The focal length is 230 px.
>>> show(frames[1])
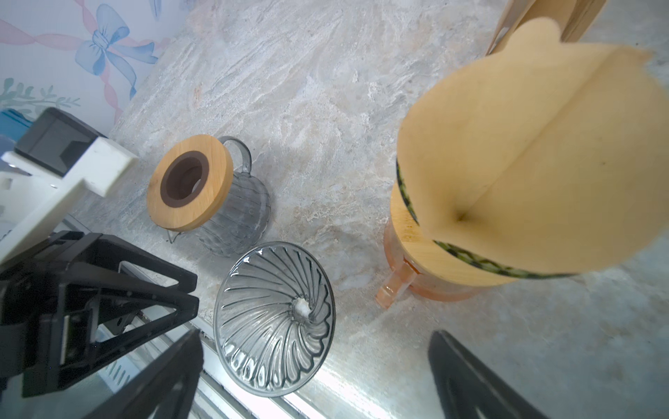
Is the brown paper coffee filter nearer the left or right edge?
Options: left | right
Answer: right
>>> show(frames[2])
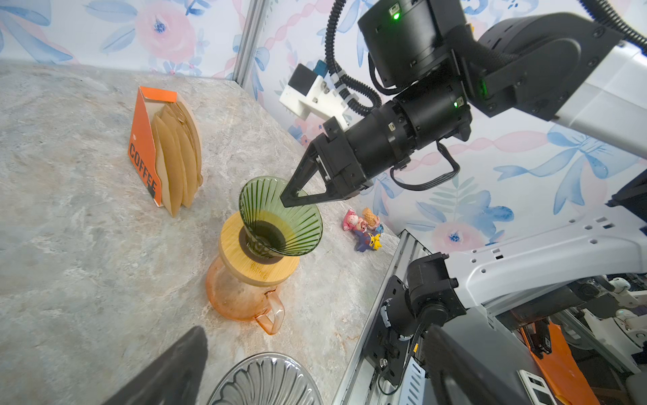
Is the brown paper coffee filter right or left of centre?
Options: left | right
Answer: left
